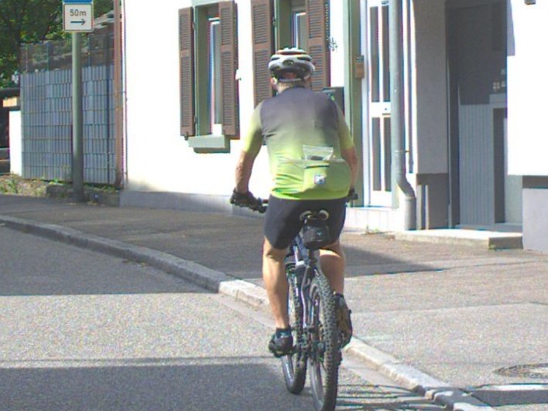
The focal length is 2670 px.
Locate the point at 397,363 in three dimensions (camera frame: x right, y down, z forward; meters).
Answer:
(0.70, 0.89, 15.16)

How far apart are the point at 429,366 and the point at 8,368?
2.41 metres

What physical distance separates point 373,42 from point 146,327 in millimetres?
9517

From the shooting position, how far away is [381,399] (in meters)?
13.7

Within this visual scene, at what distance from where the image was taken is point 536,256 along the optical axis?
73.4ft

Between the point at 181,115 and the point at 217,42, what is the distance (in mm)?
1708

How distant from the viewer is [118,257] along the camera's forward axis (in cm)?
2548

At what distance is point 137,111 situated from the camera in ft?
118

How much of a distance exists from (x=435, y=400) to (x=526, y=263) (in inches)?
313

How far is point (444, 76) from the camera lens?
25.4m

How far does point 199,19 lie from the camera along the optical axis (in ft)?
107

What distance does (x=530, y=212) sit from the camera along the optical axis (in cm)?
2432

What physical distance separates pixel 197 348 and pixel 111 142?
21038mm

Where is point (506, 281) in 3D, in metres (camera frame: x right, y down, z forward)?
(1.73, 0.56, 19.94)

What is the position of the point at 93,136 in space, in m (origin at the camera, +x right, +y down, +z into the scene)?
(-2.59, -0.97, 38.28)

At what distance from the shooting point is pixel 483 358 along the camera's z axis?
50.4 ft

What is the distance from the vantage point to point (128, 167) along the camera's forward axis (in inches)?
1430

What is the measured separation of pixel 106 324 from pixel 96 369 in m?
3.11
